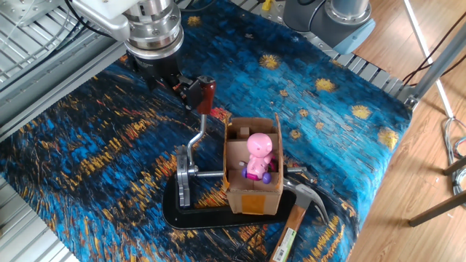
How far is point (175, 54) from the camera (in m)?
0.517
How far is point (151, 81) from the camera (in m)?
0.644
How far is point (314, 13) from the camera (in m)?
0.901
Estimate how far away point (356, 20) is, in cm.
82.4
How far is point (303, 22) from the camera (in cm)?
94.6
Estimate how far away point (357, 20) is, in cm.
82.5
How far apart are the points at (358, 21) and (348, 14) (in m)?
0.034
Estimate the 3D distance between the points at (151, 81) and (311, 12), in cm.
50.4
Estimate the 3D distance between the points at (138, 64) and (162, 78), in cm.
4.9
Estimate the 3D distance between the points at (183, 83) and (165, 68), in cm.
4.2
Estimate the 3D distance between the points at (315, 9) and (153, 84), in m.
0.505
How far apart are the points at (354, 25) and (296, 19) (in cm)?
18.4
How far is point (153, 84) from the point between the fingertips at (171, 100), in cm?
4.6
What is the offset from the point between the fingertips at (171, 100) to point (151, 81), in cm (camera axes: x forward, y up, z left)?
-0.9, 3.5, 3.6
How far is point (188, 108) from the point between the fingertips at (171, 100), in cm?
6.1
